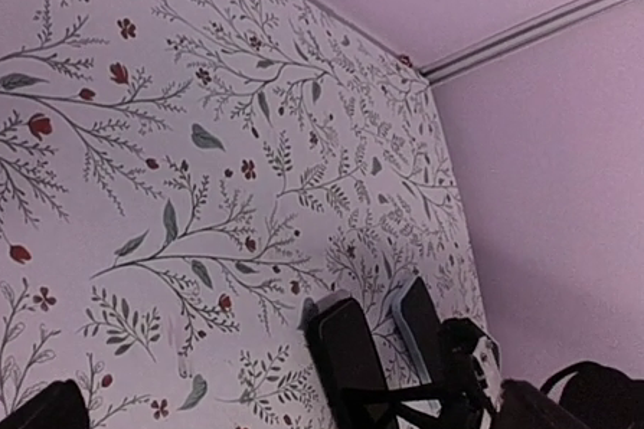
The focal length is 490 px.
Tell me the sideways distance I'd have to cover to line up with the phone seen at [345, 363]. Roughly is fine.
5 centimetres to the right.
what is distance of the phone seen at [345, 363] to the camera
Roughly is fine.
~38 centimetres.
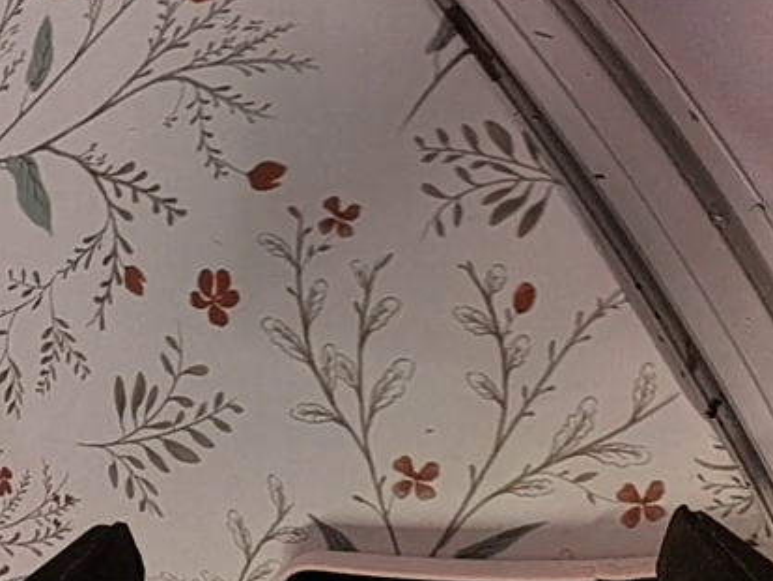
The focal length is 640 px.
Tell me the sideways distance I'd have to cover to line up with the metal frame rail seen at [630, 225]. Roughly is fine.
6 centimetres to the right.
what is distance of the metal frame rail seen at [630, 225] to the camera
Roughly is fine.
~16 centimetres.
